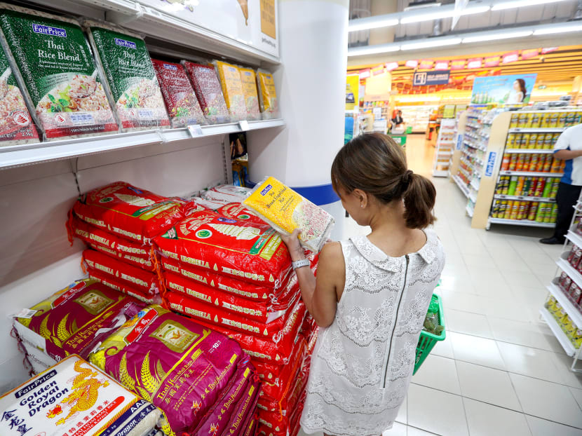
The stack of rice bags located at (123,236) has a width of 31.3 centimetres.
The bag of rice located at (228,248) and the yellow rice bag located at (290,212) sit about 18.3 centimetres from each other.
